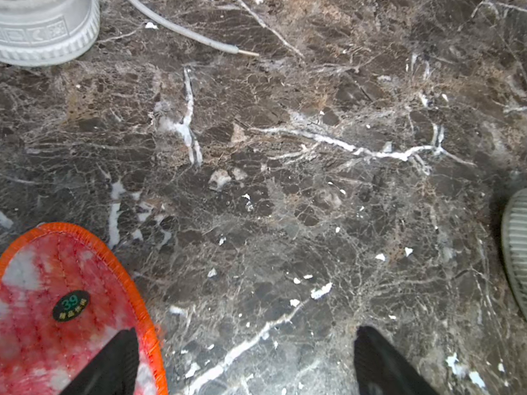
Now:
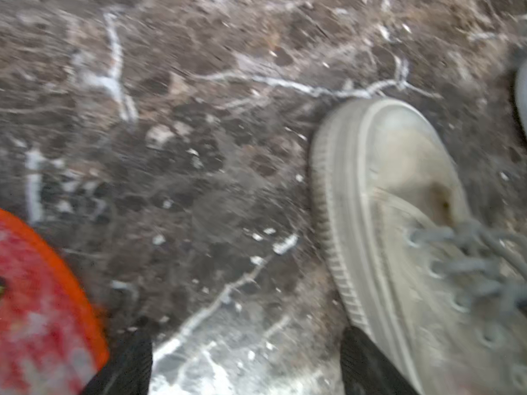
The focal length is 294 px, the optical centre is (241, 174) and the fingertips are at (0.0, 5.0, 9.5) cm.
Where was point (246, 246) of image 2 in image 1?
[287, 288]
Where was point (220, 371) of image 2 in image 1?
out of view
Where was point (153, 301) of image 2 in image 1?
[203, 328]
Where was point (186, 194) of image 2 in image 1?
[238, 234]
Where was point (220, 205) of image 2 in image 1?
[266, 247]
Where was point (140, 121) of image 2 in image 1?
[204, 165]
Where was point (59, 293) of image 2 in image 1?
[130, 312]
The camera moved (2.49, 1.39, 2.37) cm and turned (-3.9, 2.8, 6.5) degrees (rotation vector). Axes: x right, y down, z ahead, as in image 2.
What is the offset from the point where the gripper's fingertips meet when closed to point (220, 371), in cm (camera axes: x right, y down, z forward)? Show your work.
In image 1: out of view, so can't triangulate
Estimated depth ~ 16.0 cm
Right of the camera ~ -1.2 cm
Down from the camera ~ 10.1 cm
From the fingertips = (right, down, depth) - fingertips = (-1.2, 10.1, 16.0) - (0.0, 5.0, 9.5) = (-1.2, 5.1, 6.5) cm
If I closed now, would that point be between the fingertips? no
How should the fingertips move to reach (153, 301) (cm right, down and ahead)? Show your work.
In image 1: (203, 328)
Lens distortion: small
Without the rotation = (203, 328) rotated by (3.9, -2.8, -6.5) degrees = (206, 308)
Disparity in x = 206 - 153 = 53 px
Pixels from centre = 206 - 241 = -35 px
Depth = (focal length * move right - pixels from centre * move ahead) / disparity = (294 * 2.49 - (-35) * 2.37) / 53 = (732.06 - (-82.95)) / 53 = 815.01 / 53 = 15.4 cm
Right of the camera ~ -4.6 cm
Down from the camera ~ 6.2 cm
From the fingertips = (right, down, depth) - fingertips = (-4.6, 6.2, 15.4) - (0.0, 5.0, 9.5) = (-4.6, 1.2, 5.9) cm
If I closed now, would that point be between the fingertips? no
